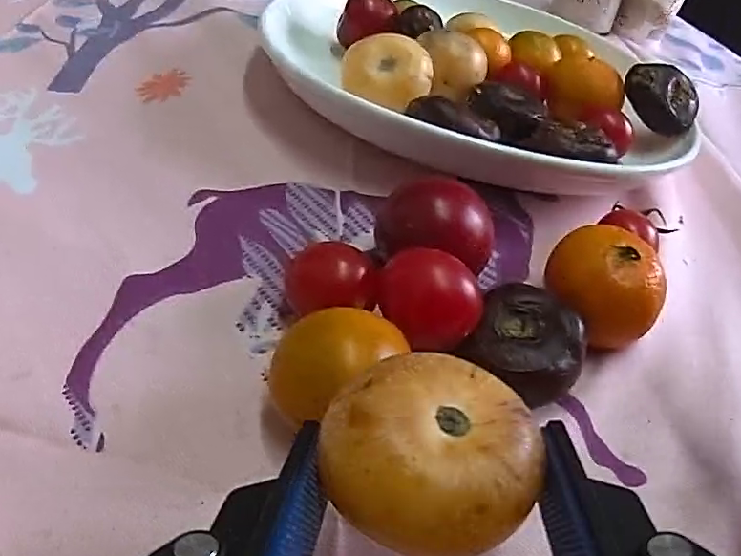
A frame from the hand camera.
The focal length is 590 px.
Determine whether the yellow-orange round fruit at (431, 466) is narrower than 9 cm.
yes

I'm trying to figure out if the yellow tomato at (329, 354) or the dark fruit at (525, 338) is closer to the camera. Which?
the yellow tomato

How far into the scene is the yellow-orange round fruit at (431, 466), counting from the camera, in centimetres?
9.9 cm

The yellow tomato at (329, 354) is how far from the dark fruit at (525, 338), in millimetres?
65 mm

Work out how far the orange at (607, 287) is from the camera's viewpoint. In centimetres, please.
18.9 cm

